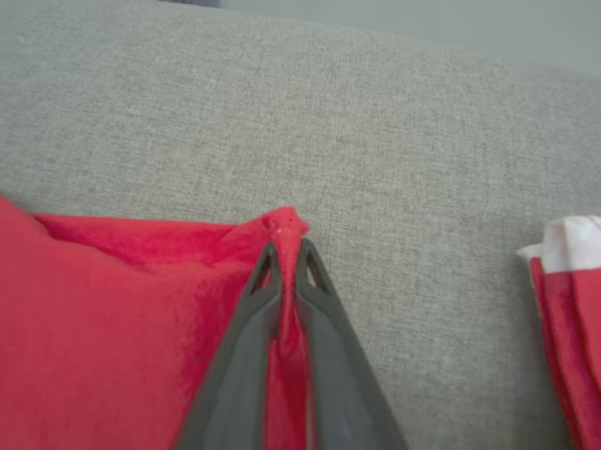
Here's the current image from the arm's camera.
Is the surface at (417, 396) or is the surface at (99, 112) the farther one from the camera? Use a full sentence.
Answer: Of the surface at (417, 396) and the surface at (99, 112), the one with the larger depth is the surface at (99, 112).
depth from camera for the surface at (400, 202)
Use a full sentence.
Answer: The photo places the surface at (400, 202) at a depth of 13.6 cm.
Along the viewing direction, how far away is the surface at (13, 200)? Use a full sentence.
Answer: The surface at (13, 200) sits 11.4 cm from the camera.
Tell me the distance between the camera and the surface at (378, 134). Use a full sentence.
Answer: Seen from the camera, the surface at (378, 134) lies at a depth of 14.9 cm.
